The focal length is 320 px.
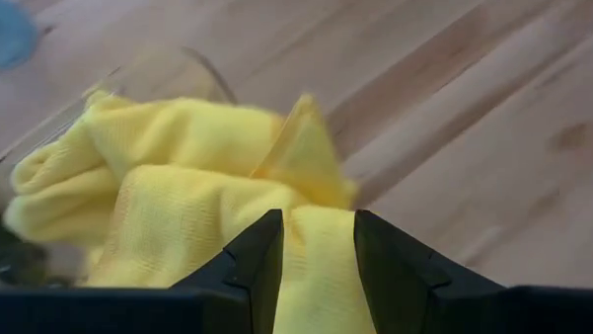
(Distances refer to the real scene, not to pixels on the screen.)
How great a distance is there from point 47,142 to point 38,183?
108 millimetres

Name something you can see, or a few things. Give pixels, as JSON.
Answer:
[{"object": "yellow towel", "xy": [173, 178]}]

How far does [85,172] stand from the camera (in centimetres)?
19.3

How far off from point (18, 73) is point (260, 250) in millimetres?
322

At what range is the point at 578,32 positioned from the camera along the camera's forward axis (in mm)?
321

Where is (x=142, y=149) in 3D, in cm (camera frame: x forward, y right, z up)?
(18.6, -9.0, 1.0)

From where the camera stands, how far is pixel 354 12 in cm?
30.4

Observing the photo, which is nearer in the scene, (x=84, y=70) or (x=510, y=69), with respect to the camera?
(x=84, y=70)

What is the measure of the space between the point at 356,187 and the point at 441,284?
0.227 meters

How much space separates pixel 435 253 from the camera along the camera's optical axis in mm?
74

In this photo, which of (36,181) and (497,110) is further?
(497,110)

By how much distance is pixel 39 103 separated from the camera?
272 mm

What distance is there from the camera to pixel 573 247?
0.297 m

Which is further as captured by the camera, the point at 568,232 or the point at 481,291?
the point at 568,232

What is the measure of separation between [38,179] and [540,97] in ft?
1.359

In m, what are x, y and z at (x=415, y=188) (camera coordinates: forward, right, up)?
(0.291, 0.108, -0.019)

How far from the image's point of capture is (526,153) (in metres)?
0.303

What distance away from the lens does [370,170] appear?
28.9cm
